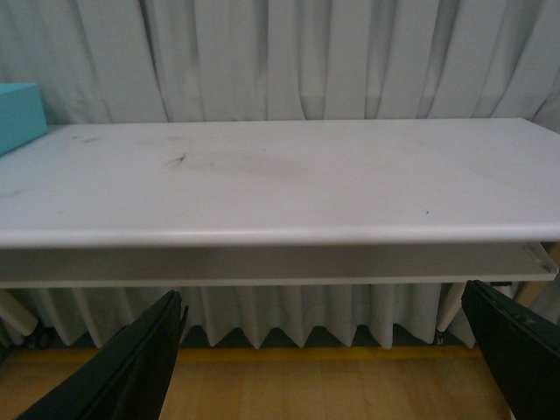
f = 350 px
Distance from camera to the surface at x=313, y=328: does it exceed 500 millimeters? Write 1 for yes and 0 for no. 1
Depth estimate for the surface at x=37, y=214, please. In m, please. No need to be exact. 0.46 meters.
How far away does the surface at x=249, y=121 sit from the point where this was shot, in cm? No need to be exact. 73 centimeters.
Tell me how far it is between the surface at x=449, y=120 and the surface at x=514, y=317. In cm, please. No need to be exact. 80 centimeters.
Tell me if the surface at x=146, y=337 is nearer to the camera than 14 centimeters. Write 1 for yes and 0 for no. 1
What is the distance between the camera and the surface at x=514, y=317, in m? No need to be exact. 0.08 meters.
